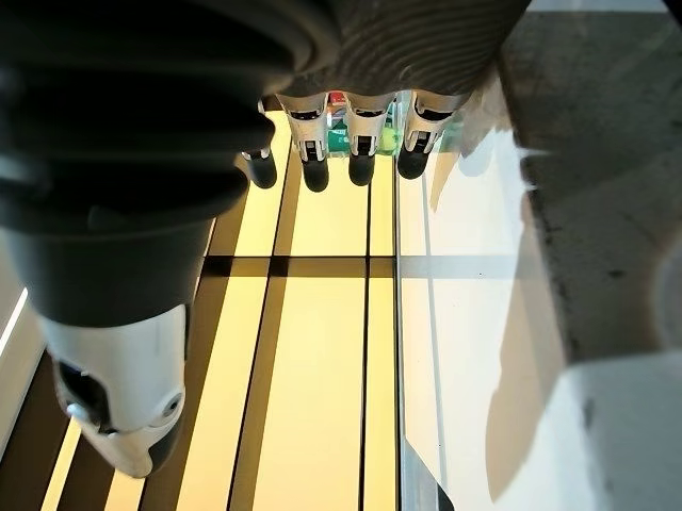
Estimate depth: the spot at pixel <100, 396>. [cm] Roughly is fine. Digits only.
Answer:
8
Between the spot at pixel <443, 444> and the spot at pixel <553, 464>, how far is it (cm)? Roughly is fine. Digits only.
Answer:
12
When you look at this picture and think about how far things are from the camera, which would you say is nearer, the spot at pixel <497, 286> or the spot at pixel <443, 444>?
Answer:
spot at pixel <497, 286>
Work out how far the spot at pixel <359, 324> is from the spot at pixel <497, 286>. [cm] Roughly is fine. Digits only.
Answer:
67
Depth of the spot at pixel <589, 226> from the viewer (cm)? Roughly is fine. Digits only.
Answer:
8
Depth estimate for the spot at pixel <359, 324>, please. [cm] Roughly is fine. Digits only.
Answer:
75
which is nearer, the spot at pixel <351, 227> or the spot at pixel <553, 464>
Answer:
spot at pixel <553, 464>
